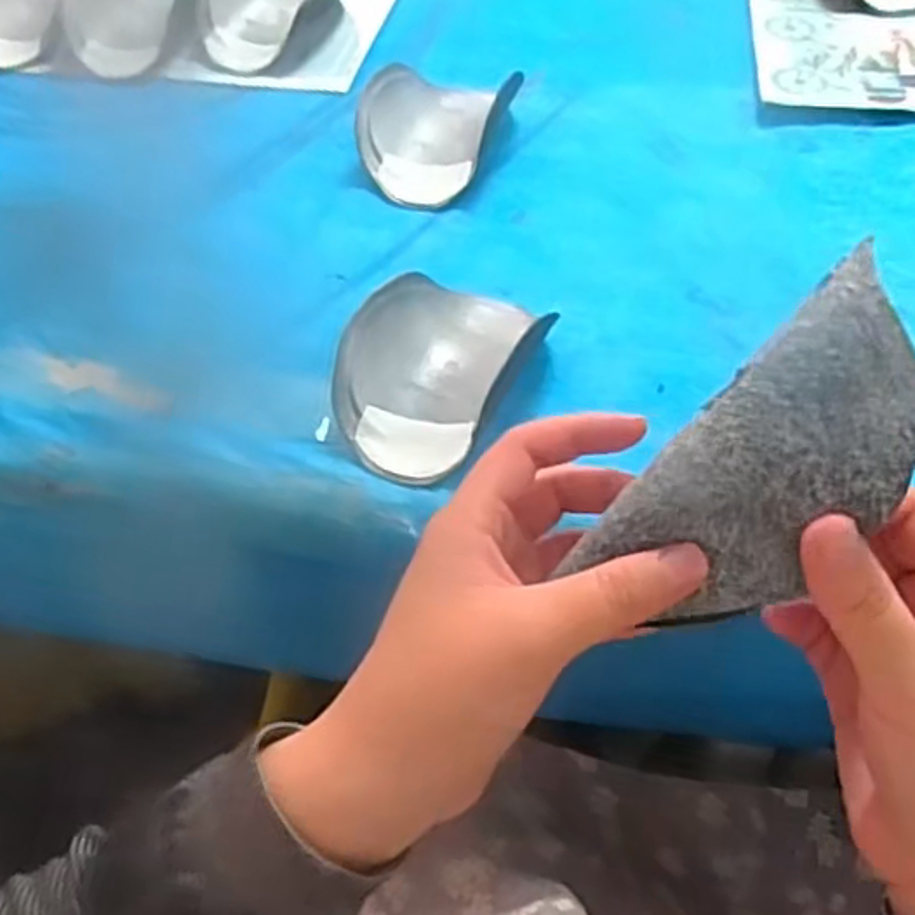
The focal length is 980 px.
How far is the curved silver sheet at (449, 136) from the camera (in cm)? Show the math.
Edge pixels: (360, 94), (516, 94)
Real size ≈ 11.0 cm
Apparent size = 516 − 360 = 156 px
Distance from the camera = focal length × real size / apparent size = 980 × 11.0 / 156 = 69.1 cm
